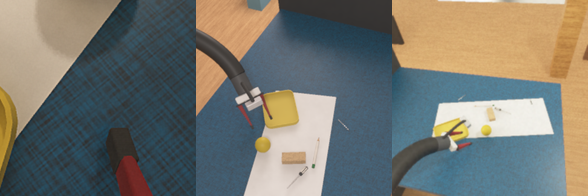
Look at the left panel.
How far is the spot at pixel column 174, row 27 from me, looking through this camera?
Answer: 6.0 inches
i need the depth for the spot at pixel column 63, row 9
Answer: 5.6 inches
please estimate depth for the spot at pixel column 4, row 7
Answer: 5.4 inches
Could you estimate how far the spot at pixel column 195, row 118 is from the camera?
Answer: 5.9 inches
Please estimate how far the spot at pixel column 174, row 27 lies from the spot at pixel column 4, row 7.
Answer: 3.8 inches
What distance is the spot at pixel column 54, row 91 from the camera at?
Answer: 5.5 inches
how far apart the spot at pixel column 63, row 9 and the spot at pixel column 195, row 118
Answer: 3.6 inches
